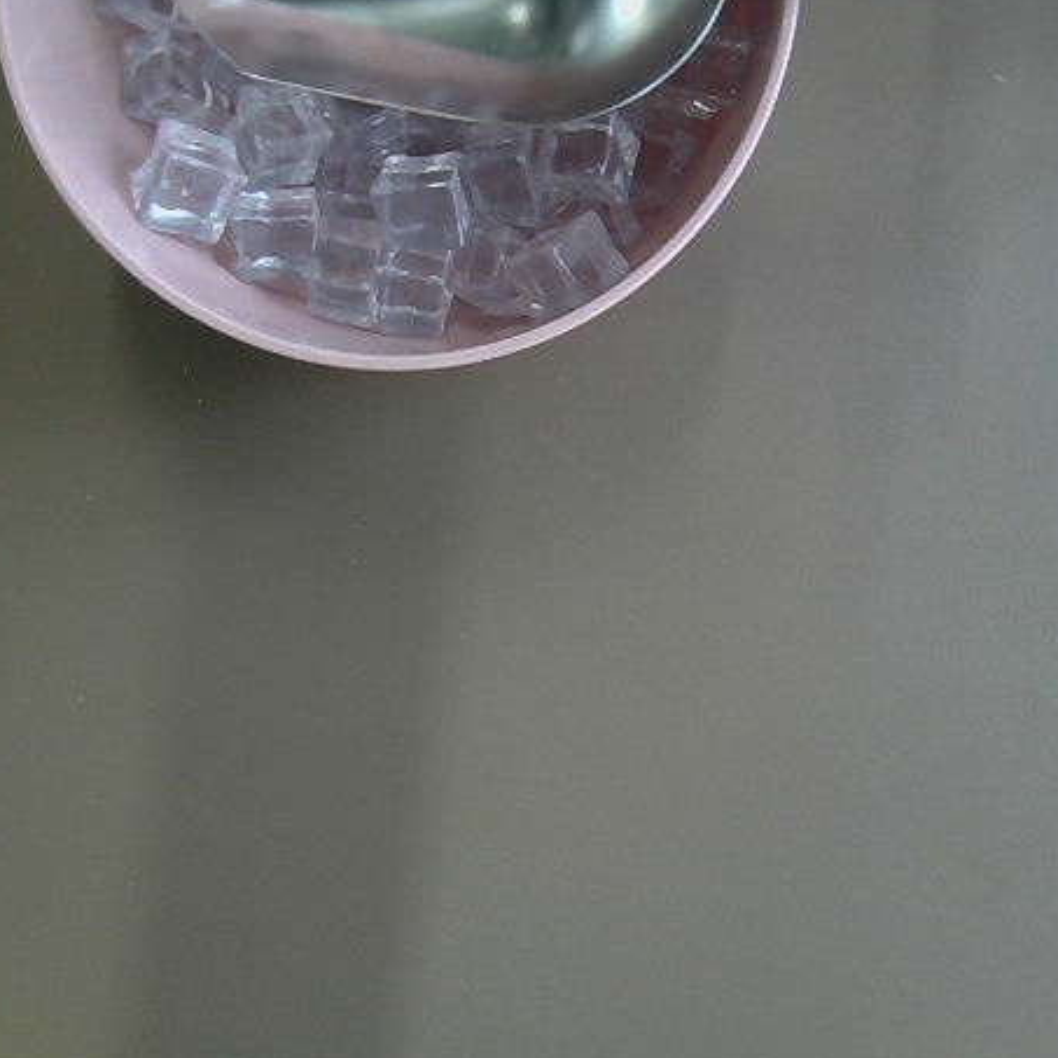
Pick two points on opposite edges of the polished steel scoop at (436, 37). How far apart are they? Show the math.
Real size ≈ 13.2 cm
Edge pixels: (209, 37), (701, 37)
Apparent size = 701 - 209 = 492 px
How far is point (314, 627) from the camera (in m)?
0.364
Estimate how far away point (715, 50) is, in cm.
28.9
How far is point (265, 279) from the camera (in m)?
0.313
